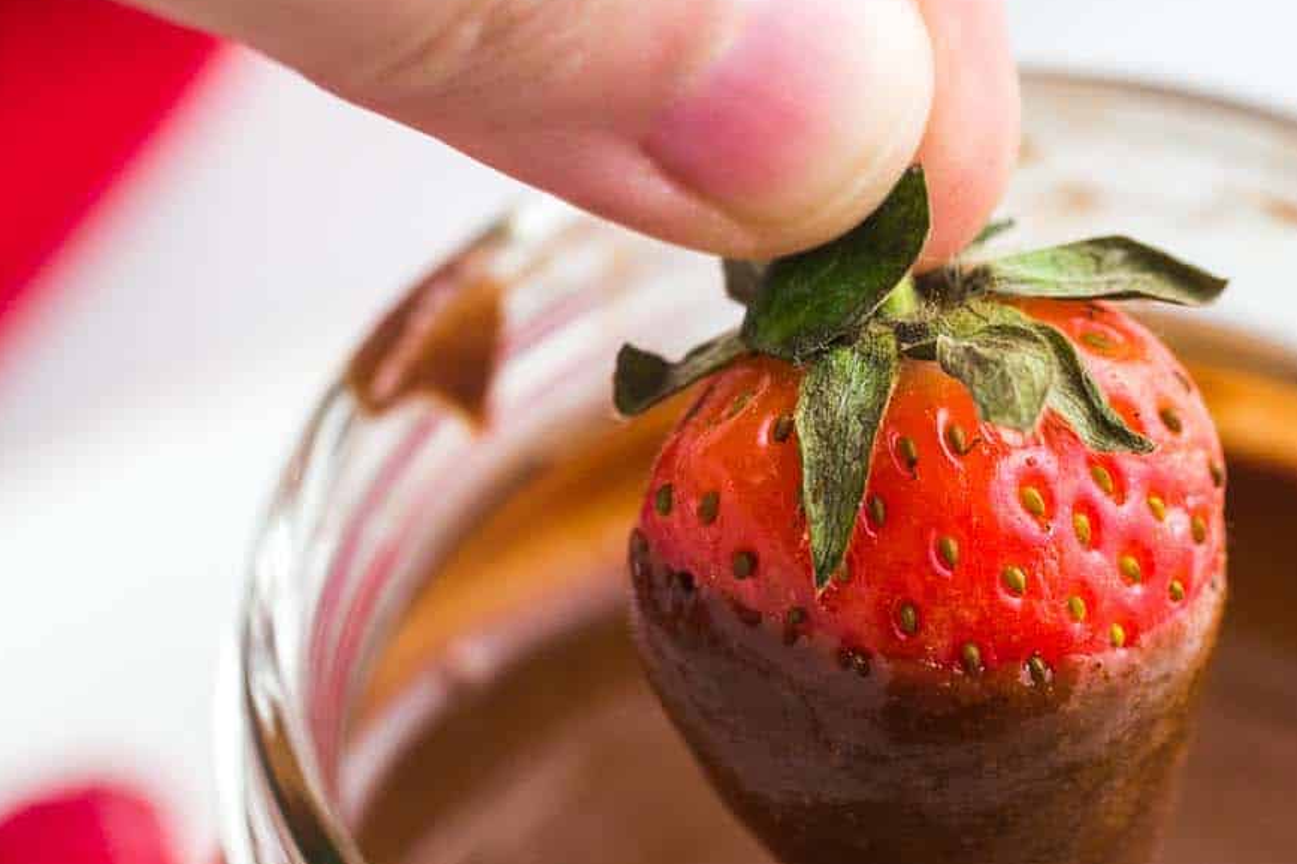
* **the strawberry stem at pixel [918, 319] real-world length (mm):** 31
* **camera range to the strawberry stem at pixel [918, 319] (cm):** 27.7
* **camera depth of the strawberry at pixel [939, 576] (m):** 0.271
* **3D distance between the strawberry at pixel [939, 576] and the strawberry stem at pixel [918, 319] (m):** 0.014
